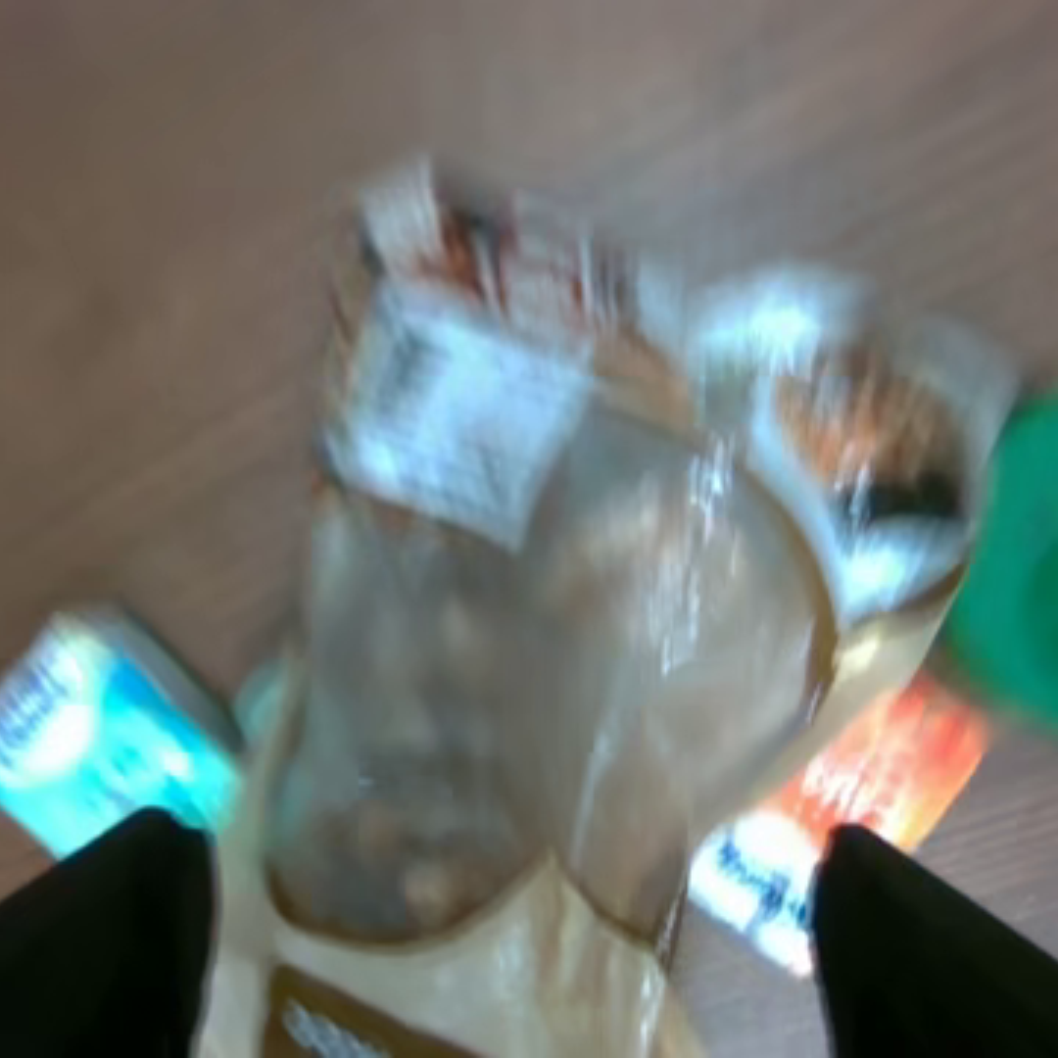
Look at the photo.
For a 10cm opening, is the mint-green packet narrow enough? Yes.
